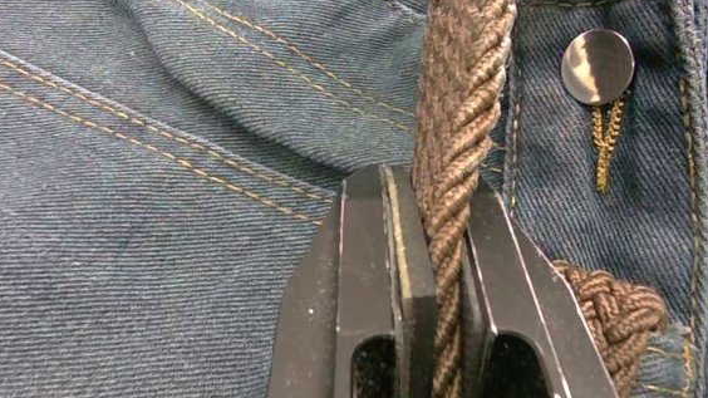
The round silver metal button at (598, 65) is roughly 14 millimetres across.
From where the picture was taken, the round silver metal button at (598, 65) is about 103 millimetres away.
